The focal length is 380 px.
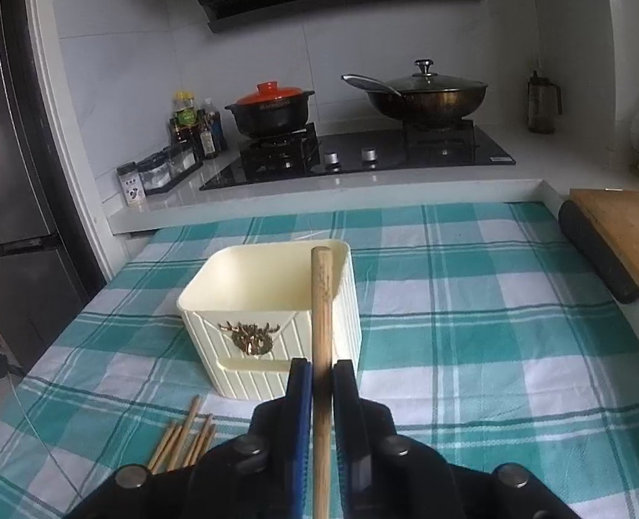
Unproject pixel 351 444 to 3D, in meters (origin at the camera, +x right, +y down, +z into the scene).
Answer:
(0.007, 0.041, 0.078)

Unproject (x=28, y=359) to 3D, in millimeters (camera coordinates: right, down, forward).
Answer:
(-1327, 447, 1323)

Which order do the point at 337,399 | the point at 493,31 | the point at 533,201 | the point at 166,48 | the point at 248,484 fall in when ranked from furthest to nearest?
the point at 166,48, the point at 493,31, the point at 533,201, the point at 337,399, the point at 248,484

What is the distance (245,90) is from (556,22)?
104.8 centimetres

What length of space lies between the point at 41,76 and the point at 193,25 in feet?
2.182

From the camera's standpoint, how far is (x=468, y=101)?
0.813m

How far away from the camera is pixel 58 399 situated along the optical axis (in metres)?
0.416

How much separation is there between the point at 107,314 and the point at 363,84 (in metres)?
0.638

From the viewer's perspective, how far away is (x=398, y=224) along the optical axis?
69.4 centimetres

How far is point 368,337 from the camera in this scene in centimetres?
45.2

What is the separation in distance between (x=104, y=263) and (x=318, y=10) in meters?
1.010

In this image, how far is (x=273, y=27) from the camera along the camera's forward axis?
110.8 centimetres

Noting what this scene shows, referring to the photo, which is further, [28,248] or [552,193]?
[28,248]

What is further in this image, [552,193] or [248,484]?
[552,193]

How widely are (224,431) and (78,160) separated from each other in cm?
77.2

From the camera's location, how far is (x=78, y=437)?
0.356 meters

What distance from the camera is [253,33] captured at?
1.127 m

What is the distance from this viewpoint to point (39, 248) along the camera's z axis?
0.928 meters

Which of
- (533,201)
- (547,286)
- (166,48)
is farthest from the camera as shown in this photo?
(166,48)

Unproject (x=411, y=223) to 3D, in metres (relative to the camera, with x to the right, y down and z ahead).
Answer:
(0.169, -0.066, 0.686)

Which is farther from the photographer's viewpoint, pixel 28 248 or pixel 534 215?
pixel 28 248

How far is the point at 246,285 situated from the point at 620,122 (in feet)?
2.798

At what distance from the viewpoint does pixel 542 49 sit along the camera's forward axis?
939mm
